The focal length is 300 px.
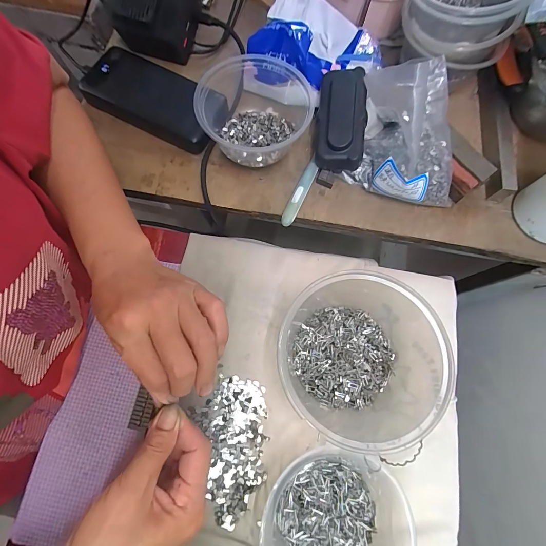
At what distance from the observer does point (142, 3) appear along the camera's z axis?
32.1 cm

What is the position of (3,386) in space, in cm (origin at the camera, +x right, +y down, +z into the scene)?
(-18.5, 7.8, 20.8)

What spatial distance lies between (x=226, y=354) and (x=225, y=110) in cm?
27.2

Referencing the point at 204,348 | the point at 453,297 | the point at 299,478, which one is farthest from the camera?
the point at 453,297

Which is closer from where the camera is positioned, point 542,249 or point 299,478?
point 299,478

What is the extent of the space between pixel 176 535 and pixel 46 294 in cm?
18.4

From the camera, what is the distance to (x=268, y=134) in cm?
33.8

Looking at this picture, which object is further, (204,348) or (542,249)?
(542,249)

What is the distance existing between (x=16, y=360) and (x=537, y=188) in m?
0.483

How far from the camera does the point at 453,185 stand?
323 millimetres

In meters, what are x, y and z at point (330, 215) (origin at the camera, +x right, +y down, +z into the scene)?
(0.062, -0.062, 0.327)

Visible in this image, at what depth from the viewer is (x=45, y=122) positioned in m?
0.235

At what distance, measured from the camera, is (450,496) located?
0.292m

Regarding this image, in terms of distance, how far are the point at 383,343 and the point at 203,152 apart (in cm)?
28.3

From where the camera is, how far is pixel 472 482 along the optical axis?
0.470m

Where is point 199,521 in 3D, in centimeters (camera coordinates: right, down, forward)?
(-4.9, 16.6, 20.3)

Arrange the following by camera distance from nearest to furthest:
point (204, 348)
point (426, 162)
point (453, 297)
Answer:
point (204, 348), point (426, 162), point (453, 297)

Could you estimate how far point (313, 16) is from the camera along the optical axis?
32.3 centimetres

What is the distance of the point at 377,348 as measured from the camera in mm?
311

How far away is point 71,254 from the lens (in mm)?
247

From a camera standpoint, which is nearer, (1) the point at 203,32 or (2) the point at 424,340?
(2) the point at 424,340

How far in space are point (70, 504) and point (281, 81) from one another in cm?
46.6

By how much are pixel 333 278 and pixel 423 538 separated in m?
0.247
